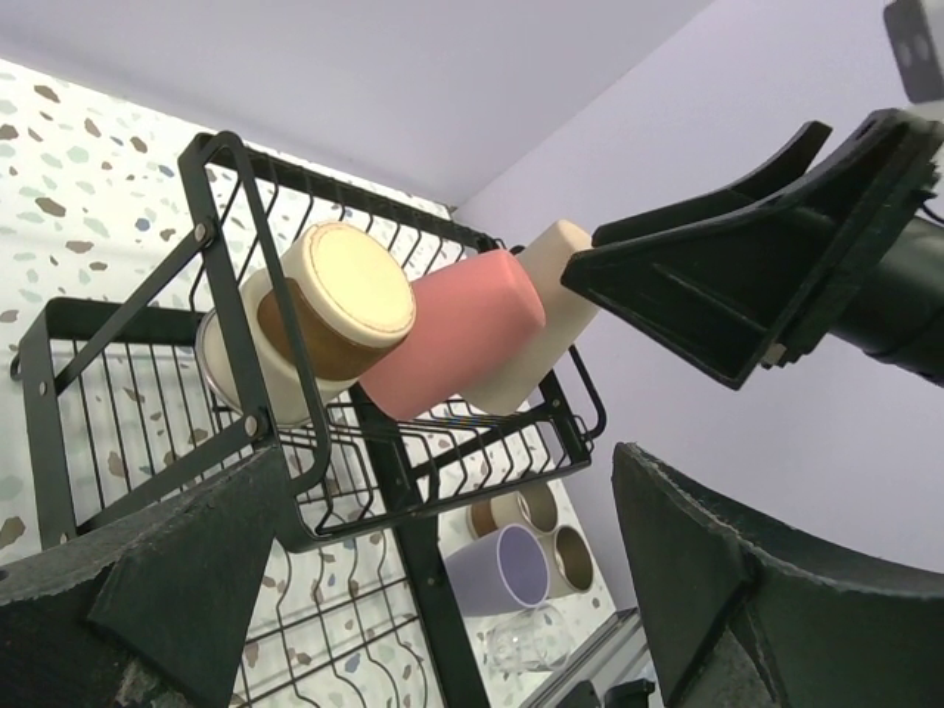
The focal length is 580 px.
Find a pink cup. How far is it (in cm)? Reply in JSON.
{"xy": [480, 310], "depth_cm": 31.6}
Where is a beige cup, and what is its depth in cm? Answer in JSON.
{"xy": [539, 509], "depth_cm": 69.1}
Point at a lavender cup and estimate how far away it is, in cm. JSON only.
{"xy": [499, 574], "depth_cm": 51.8}
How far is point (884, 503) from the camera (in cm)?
67.9
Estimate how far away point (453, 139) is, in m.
0.87
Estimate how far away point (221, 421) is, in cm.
49.2
